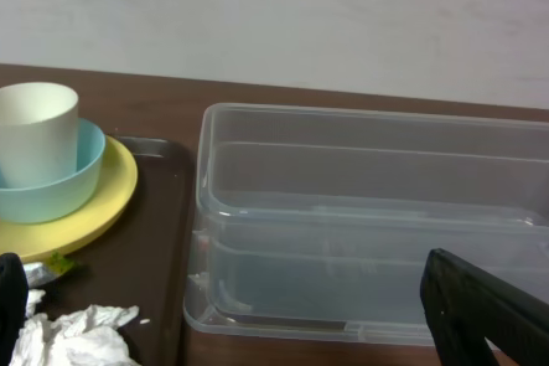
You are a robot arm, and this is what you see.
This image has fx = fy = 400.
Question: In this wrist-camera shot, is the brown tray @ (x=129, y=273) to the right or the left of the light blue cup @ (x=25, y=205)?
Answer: right

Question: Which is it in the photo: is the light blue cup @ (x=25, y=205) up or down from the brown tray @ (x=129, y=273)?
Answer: up

